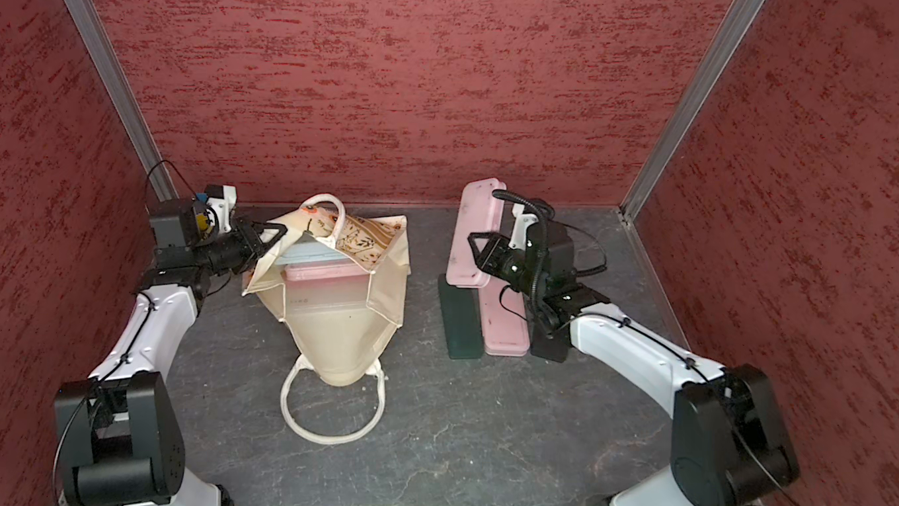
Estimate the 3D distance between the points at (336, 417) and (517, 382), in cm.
35.8
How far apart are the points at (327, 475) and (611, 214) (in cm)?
92.3
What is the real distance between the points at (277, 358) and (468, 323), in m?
0.401
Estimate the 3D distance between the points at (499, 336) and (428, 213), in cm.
39.2
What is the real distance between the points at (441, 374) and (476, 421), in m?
0.109
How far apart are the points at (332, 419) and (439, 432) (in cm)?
19.7
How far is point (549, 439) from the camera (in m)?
0.870
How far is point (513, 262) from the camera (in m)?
0.766
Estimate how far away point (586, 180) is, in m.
1.198
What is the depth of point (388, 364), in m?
0.963
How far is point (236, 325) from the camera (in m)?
1.016
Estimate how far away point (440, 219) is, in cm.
121.2
